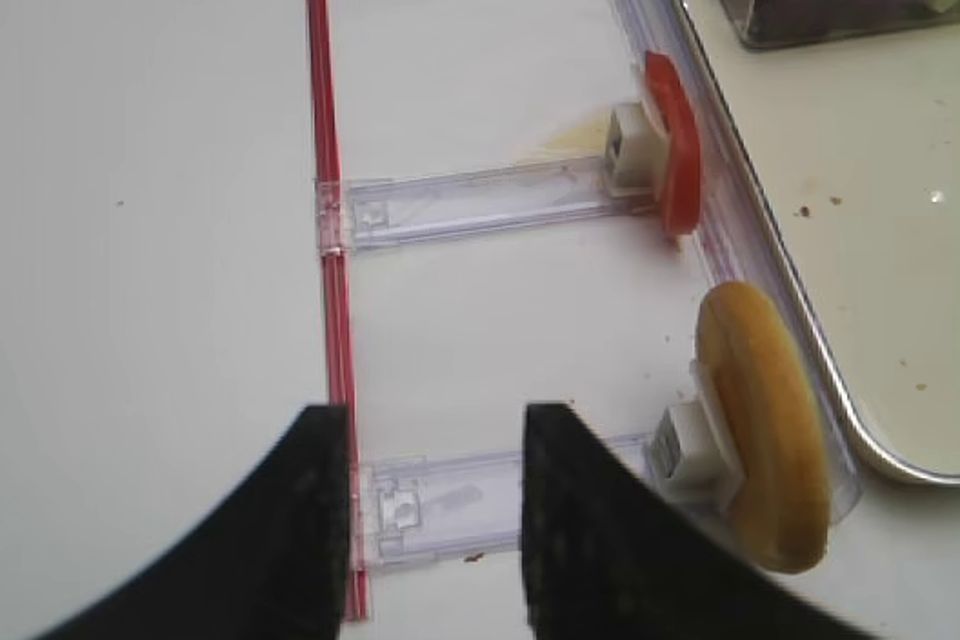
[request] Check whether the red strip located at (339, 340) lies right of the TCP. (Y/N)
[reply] N.
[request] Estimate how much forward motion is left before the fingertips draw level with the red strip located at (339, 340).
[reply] 23.5 cm.
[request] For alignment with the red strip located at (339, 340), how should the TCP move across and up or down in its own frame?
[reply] Left: 3.7 cm, down: 9.8 cm.
